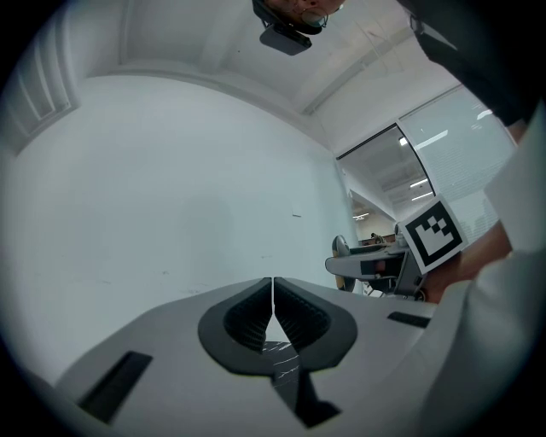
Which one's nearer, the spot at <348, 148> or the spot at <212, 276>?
The spot at <212, 276>

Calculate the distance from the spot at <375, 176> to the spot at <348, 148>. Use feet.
12.5 feet

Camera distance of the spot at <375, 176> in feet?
13.1 feet

